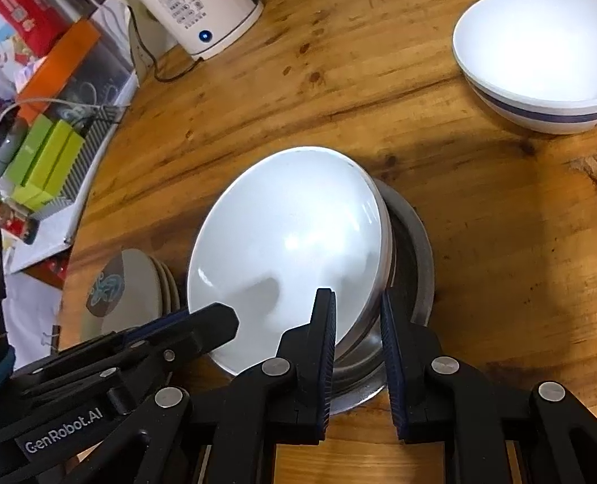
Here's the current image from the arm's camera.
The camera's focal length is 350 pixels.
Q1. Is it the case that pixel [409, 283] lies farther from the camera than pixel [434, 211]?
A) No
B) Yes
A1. A)

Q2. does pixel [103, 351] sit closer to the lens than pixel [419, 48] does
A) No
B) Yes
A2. B)

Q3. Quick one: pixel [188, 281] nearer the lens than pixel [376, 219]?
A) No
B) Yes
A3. A)

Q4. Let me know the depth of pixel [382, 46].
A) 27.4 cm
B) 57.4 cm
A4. A)

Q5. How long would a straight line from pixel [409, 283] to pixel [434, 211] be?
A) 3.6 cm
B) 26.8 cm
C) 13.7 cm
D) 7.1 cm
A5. D)

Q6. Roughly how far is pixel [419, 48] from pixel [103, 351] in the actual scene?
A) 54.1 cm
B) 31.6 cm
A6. B)

